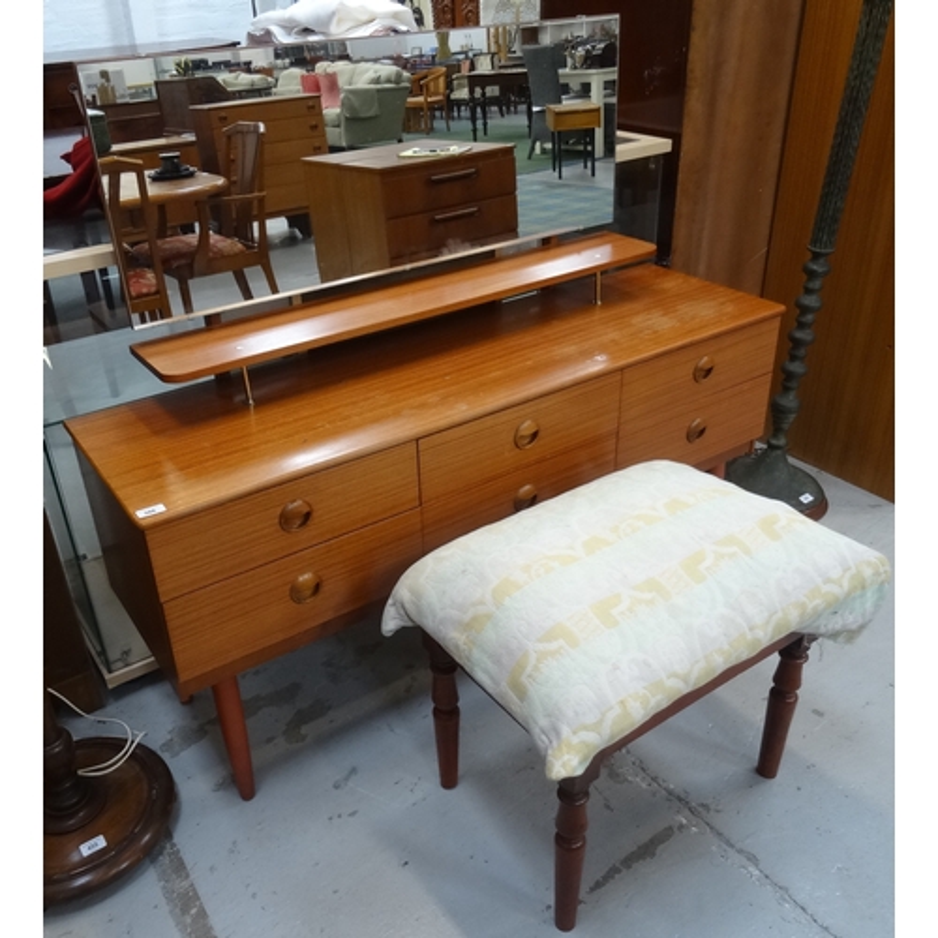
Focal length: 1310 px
<question>Before I go further, how long is the rectangular mirror? Use a full sentence.</question>
<answer>Along its longest axis, the rectangular mirror measures 1.01 m.</answer>
<question>how far away is the rectangular mirror from the camera in this shot
Use a full sentence.</question>
<answer>From where the picture was taken, the rectangular mirror is about 2.77 m away.</answer>
<question>Estimate how far the floating wooden shelf near 381,308 lies from the rectangular mirror near 454,121 in the physical scene. Use a full sentence.</question>
<answer>A straight line from the rectangular mirror near 454,121 to the floating wooden shelf near 381,308 would be 0.45 m long.</answer>
